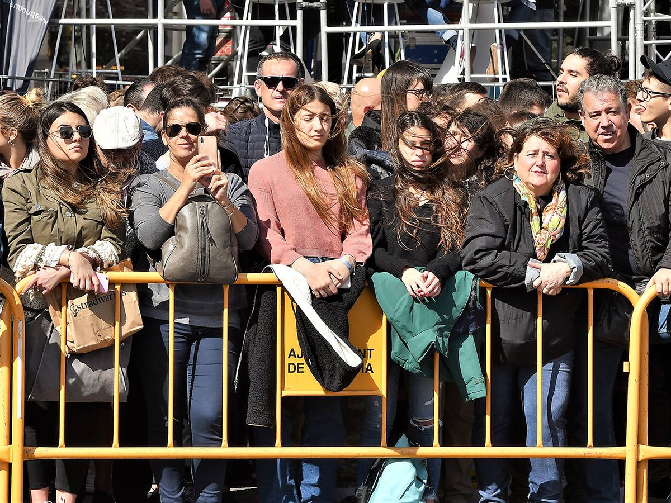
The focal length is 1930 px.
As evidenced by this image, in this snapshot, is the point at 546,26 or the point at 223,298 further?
the point at 546,26

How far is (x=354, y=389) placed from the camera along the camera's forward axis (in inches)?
367

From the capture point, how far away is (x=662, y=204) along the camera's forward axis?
9.62 metres

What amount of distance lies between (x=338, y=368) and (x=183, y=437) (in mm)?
2583

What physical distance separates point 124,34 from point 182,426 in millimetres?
18806

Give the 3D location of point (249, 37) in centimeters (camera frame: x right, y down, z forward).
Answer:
(-85, -209, 1889)

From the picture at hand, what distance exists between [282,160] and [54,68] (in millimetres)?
9324

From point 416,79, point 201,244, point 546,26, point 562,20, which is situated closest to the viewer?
point 201,244

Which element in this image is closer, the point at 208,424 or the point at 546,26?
the point at 208,424

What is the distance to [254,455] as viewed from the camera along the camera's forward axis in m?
9.12

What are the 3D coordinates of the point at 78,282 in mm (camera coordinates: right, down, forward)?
(-1164, 140, 8714)

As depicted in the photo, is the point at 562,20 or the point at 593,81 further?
the point at 562,20

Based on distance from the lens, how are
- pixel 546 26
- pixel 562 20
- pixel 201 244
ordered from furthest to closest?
pixel 562 20
pixel 546 26
pixel 201 244

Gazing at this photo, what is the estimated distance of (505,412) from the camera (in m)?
9.58

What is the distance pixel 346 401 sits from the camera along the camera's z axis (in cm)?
1173

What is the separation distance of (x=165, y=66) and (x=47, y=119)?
399 centimetres

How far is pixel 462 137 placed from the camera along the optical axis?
1010 centimetres

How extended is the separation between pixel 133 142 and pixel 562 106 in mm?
3235

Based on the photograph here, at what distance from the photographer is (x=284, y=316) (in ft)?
30.2

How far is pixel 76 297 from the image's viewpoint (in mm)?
8964

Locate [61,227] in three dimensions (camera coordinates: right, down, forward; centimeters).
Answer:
(-128, -11, 902)

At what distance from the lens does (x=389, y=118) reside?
10876mm

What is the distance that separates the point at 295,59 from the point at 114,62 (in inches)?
422
